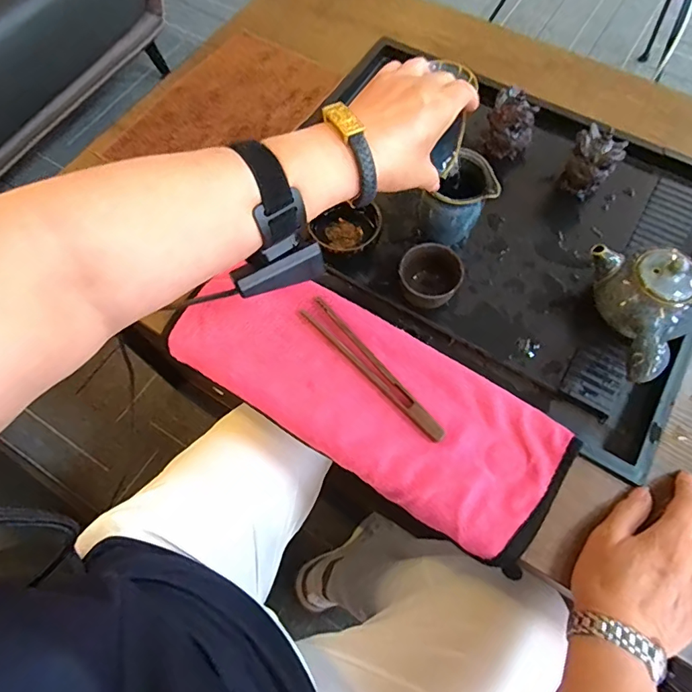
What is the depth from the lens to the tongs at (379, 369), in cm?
43.7
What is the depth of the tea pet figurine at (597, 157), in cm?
50.7
